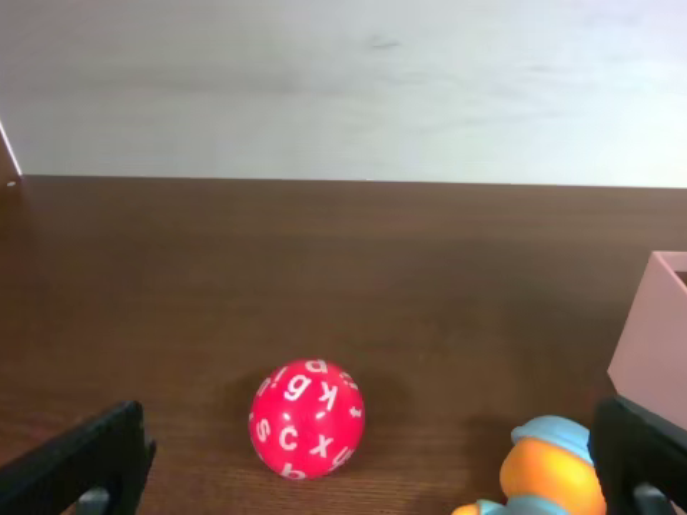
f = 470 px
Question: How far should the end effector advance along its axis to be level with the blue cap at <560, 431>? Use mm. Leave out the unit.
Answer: 100

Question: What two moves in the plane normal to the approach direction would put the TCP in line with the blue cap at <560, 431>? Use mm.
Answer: 94 right, 108 down

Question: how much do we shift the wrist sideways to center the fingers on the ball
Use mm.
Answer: 34 left

